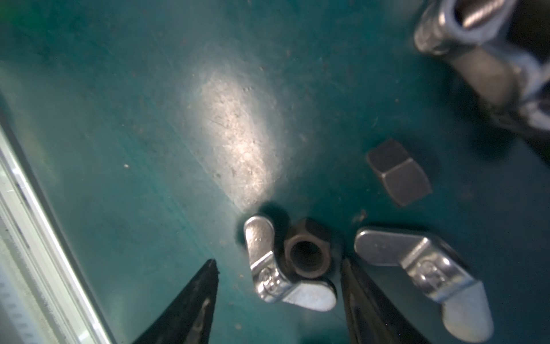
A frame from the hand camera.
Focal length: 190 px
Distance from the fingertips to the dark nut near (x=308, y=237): 27 millimetres.
